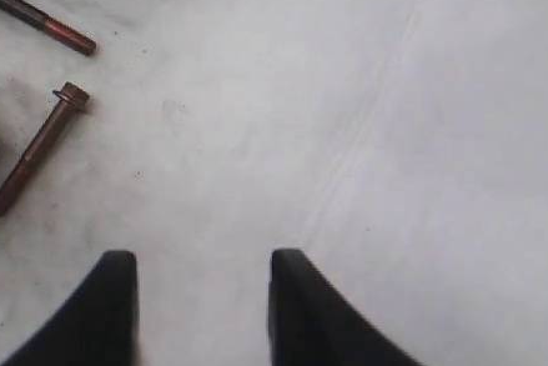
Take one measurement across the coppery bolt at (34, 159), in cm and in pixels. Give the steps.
Actual span ≈ 7.3 cm
Edges: (3, 215), (77, 87)
Apparent span = √((77 − 3)² + (215 − 87)²) = 148 px
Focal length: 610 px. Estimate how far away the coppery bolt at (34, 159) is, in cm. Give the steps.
Distance = focal length × actual span / apparent span = 610 × 7.3 / 148 = 30.1 cm
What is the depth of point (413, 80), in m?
0.340
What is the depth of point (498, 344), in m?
0.312
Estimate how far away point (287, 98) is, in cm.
33.2
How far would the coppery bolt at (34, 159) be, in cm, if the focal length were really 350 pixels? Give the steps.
Distance = focal length × actual span / apparent span = 350 × 7.3 / 148 = 17.3 cm
